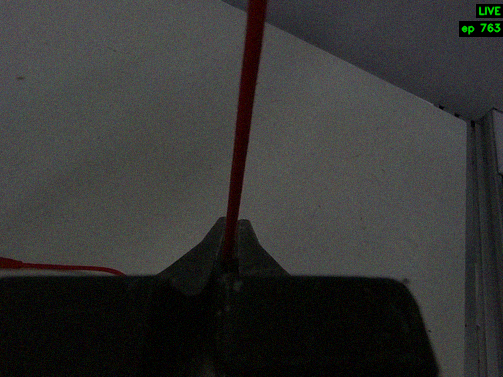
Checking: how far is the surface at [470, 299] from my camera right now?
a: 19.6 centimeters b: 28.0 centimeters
b: 28.0 centimeters
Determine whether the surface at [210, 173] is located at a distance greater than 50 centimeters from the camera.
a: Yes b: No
b: No
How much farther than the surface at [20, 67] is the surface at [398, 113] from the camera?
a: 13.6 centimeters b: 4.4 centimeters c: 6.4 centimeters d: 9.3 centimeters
a: 13.6 centimeters
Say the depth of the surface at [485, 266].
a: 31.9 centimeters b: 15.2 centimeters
a: 31.9 centimeters
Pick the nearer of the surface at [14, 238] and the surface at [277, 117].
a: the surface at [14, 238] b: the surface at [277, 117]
a: the surface at [14, 238]
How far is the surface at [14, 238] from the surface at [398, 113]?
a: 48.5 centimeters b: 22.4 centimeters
a: 48.5 centimeters
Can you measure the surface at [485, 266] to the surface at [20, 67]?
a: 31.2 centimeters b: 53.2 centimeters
b: 53.2 centimeters
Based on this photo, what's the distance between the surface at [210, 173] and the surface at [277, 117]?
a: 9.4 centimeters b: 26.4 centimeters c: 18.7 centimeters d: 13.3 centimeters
d: 13.3 centimeters
